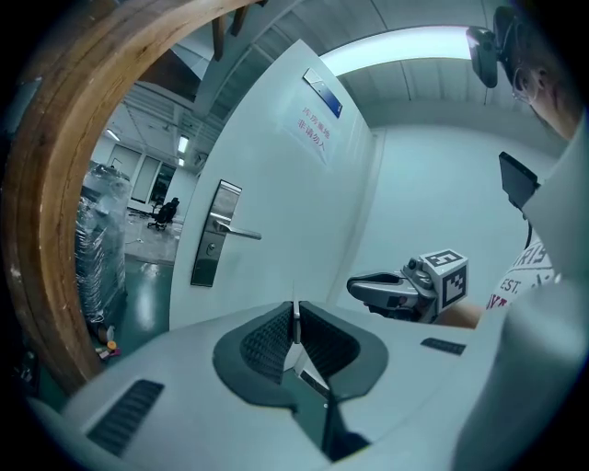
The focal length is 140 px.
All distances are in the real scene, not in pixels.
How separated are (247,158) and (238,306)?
53.7 cm

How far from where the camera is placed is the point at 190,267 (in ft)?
1.166

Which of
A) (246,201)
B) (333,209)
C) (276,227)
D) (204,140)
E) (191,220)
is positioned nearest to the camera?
(191,220)

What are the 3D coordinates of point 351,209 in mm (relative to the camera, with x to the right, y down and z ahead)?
(354, -172, 839)

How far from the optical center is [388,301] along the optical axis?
0.545 ft

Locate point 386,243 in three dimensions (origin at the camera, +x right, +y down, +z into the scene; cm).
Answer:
(55.4, 4.3, 75.2)

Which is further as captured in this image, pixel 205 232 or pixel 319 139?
pixel 319 139

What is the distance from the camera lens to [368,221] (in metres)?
0.841

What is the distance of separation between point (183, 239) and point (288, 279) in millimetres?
450

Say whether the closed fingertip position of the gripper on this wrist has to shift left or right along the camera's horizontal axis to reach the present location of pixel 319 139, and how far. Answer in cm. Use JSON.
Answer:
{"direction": "right", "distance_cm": 10.6}

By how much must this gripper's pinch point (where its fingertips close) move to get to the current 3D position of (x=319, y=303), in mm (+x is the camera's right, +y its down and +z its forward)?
(152, 383, 738)

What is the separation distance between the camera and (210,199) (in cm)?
35.8

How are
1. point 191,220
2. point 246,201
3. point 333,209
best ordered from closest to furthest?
point 191,220, point 246,201, point 333,209

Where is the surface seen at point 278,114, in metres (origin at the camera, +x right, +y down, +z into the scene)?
(-0.063, -0.456, 0.420)

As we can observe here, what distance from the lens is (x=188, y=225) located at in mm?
332

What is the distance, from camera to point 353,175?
2.590 ft

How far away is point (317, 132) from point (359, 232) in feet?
2.106

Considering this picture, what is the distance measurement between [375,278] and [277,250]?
39.7 cm

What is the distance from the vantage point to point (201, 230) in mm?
359

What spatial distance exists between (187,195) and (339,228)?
354.3 centimetres

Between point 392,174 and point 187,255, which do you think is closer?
point 187,255

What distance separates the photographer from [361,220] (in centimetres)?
87.2

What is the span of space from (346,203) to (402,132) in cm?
75.6

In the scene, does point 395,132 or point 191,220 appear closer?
point 191,220

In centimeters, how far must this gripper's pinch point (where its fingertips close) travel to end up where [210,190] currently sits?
39.5

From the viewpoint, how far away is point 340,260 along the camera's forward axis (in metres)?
0.891

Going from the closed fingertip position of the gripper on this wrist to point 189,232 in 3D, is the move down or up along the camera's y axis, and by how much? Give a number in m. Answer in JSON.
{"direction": "up", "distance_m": 0.065}
